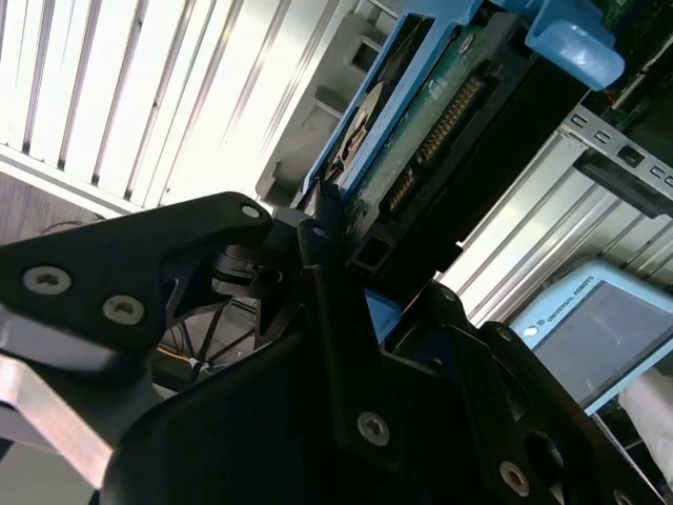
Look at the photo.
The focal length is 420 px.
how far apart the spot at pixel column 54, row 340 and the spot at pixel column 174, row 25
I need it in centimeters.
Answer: Approx. 43.5 cm.
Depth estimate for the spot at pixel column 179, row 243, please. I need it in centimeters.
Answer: Approx. 8.7 cm.
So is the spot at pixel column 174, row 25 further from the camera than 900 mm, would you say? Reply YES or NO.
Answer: NO.
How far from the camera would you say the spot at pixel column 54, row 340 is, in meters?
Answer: Approx. 0.061 m.
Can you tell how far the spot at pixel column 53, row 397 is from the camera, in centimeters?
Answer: Approx. 6.1 cm.
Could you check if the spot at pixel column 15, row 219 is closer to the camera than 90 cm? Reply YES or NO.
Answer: NO.
